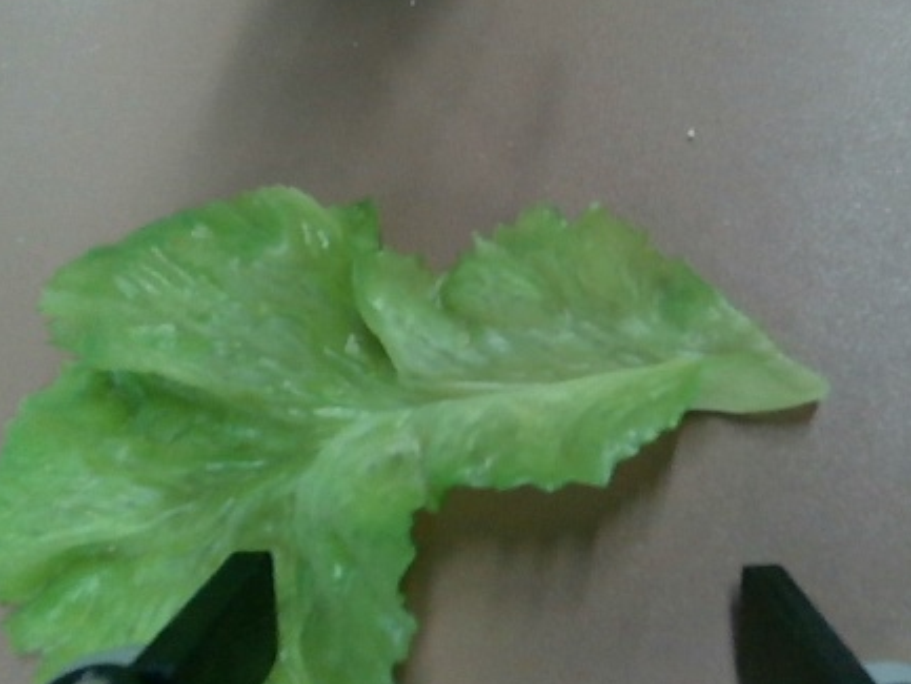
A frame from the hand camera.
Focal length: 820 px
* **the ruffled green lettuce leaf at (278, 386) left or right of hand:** Left
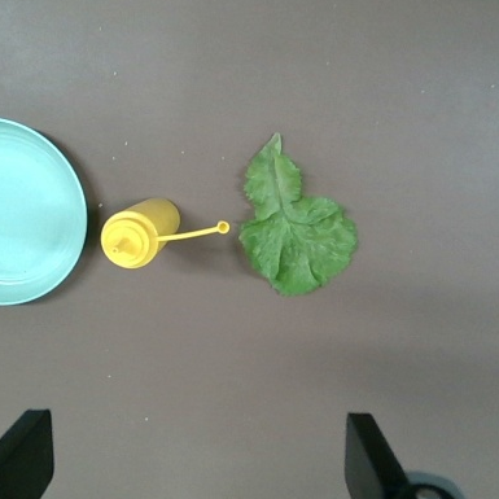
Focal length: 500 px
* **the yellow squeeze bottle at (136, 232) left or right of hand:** Left
